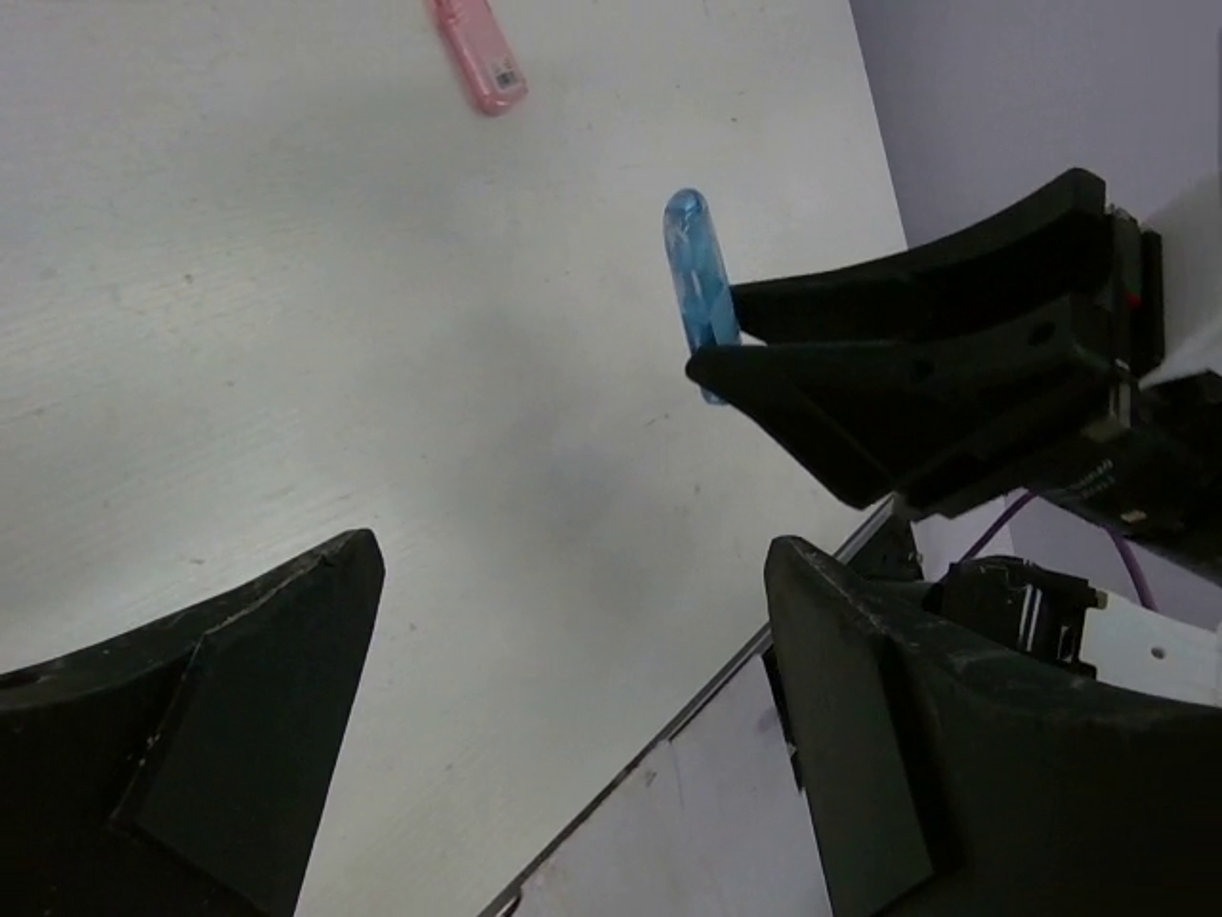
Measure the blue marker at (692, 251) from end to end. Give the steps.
True size ≈ 5.4 cm
Edges: (678, 191), (715, 343)
Size in the image = √((715 − 678)² + (343 − 191)²) = 156 px
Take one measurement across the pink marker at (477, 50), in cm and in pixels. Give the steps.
True size ≈ 2.5 cm
Edges: (456, 60), (505, 38)
Size in the image = √((505 − 456)² + (60 − 38)²) = 54 px
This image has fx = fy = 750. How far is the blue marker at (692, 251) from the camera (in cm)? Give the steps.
Distance = focal length × true size ÷ size in the image = 750 × 5.4 ÷ 156 = 26.0 cm
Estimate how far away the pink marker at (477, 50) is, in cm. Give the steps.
Distance = focal length × true size ÷ size in the image = 750 × 2.5 ÷ 54 = 34.7 cm
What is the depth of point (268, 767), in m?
0.102
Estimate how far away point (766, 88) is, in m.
0.494
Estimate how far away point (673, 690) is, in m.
0.421
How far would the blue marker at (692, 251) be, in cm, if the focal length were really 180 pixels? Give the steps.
Distance = focal length × true size ÷ size in the image = 180 × 5.4 ÷ 156 = 6.2 cm
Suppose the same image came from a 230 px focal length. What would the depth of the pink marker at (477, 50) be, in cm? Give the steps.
Distance = focal length × true size ÷ size in the image = 230 × 2.5 ÷ 54 = 10.6 cm
